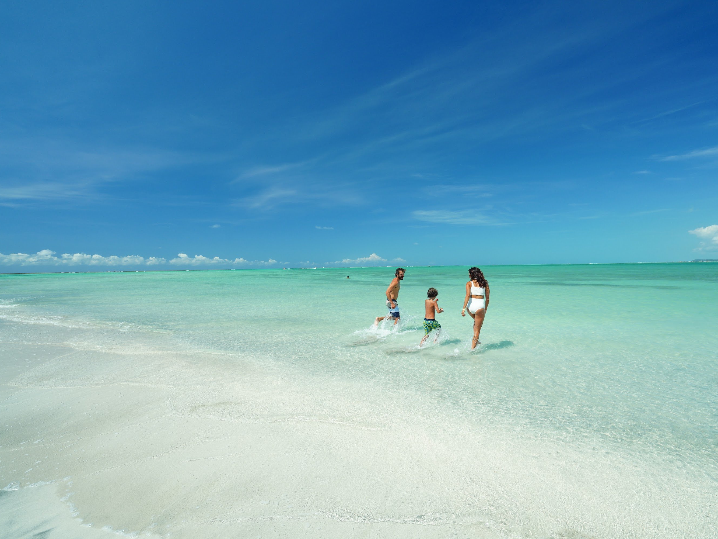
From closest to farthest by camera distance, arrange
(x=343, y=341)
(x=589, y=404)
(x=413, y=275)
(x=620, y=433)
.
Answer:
(x=620, y=433), (x=589, y=404), (x=343, y=341), (x=413, y=275)

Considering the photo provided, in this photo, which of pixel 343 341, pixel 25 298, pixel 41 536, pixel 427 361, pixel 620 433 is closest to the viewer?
pixel 41 536

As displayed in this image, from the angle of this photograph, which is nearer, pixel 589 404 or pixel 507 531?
pixel 507 531

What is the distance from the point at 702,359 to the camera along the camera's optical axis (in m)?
7.71

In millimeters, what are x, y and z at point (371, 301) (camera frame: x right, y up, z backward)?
(844, -2026, -20214)

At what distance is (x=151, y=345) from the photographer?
9.48m

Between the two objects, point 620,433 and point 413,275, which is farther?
point 413,275

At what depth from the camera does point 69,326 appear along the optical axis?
1237 cm

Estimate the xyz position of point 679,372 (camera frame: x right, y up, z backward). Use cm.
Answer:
(691, -223, -689)

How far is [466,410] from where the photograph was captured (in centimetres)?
513

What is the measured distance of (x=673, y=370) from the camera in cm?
703

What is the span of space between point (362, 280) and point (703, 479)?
48528 millimetres

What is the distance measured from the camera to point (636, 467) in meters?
3.68

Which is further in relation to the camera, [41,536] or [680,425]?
[680,425]

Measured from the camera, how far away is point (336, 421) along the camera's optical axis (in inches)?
187

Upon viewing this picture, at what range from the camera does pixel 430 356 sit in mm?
8079

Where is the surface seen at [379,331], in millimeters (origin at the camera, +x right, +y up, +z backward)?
(716, -2090, -10918)

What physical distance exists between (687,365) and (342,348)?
8.14 metres

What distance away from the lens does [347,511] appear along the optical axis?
3.00 m

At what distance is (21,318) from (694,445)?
2156cm

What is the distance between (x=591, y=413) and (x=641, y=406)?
3.47 feet

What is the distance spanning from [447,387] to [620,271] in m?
84.0

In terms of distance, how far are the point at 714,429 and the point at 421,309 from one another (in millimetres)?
11905
